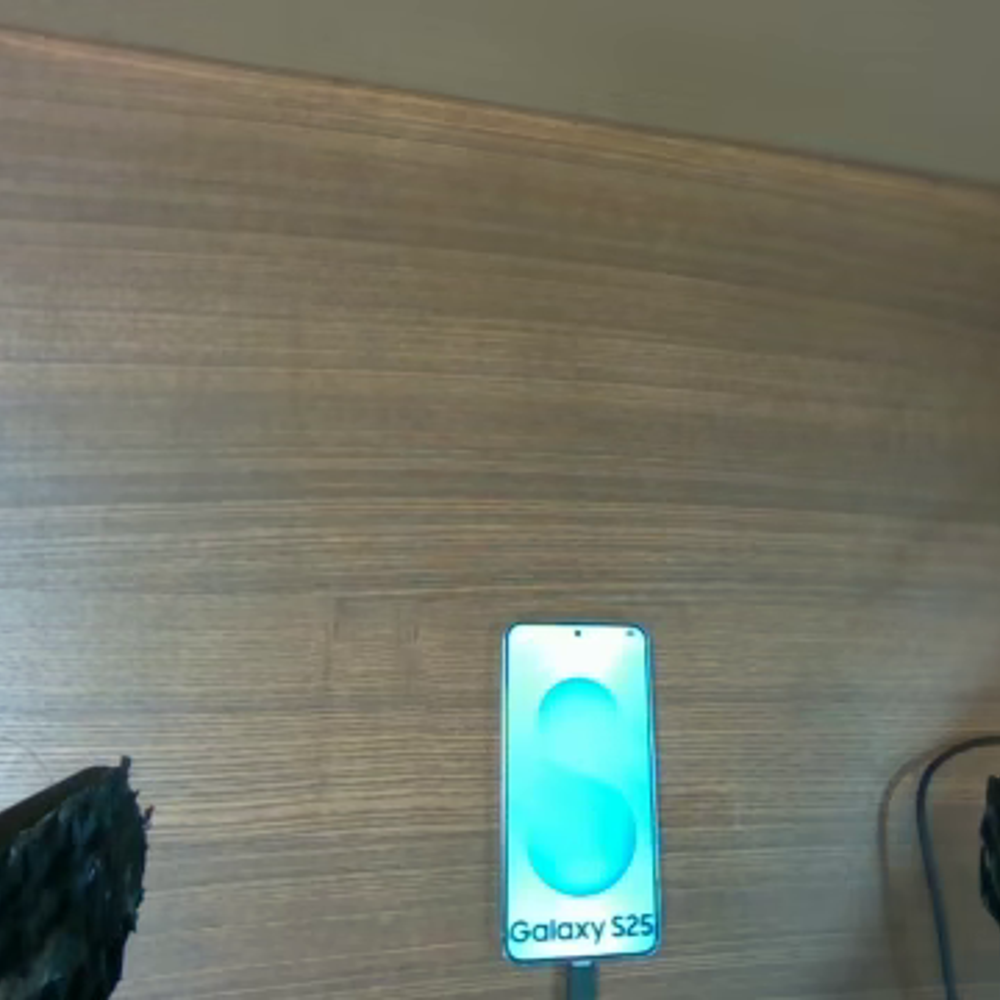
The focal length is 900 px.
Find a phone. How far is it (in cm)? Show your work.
Location: (581, 748)
Opposite edges: (504, 791), (654, 791)
Apparent size = 654 - 504 = 150 px
Actual size ~ 6.9 cm
Depth = focal length * actual size / apparent size = 900 * 6.9 / 150 = 41.4 cm
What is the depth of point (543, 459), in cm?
45.7
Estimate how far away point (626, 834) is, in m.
0.41
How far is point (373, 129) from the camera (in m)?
0.49
